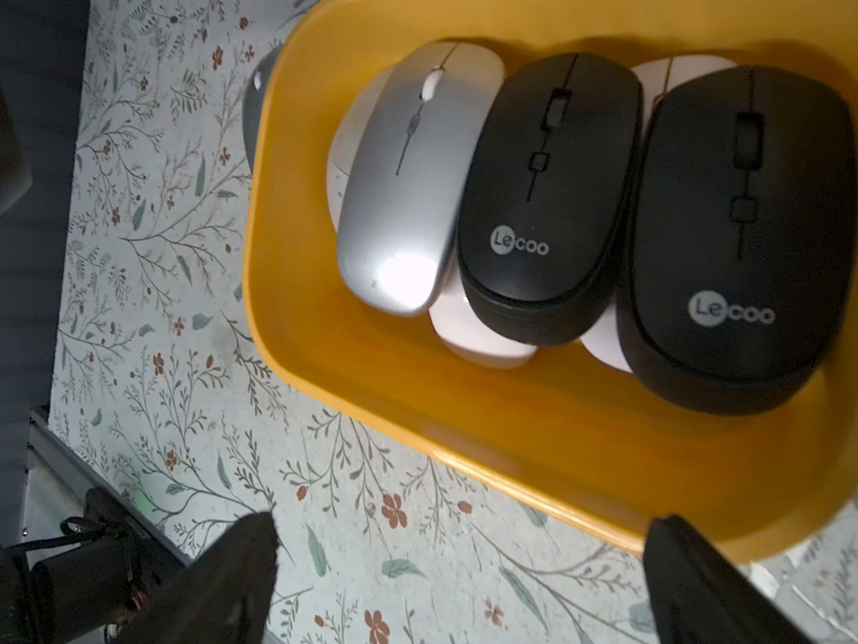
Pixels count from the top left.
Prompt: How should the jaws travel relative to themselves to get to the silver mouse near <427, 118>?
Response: 2 cm to the left, 6 cm up and 12 cm forward in the gripper frame.

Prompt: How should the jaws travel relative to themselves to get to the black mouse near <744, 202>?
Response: 8 cm to the right, 5 cm up and 6 cm forward in the gripper frame.

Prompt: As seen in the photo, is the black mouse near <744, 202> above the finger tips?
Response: Yes.

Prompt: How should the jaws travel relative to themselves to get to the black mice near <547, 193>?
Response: 3 cm to the right, 4 cm up and 9 cm forward in the gripper frame.

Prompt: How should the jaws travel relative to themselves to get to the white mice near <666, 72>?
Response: 7 cm to the right, 7 cm up and 11 cm forward in the gripper frame.

